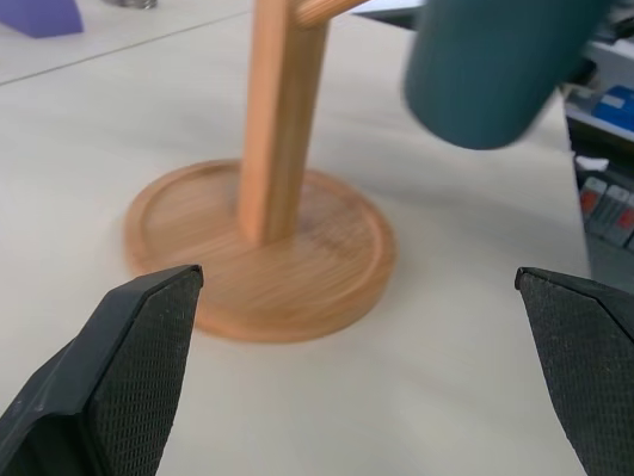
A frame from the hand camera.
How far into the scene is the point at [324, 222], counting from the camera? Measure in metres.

Maybe 0.248 m.

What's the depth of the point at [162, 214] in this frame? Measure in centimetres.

Maybe 23.3 cm.

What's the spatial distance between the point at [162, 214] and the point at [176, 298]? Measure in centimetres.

Around 15.4 cm, point to point.

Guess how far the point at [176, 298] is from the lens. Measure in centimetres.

Depth: 8.8 cm.

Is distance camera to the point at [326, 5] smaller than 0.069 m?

no

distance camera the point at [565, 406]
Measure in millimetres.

Its depth is about 80 mm.

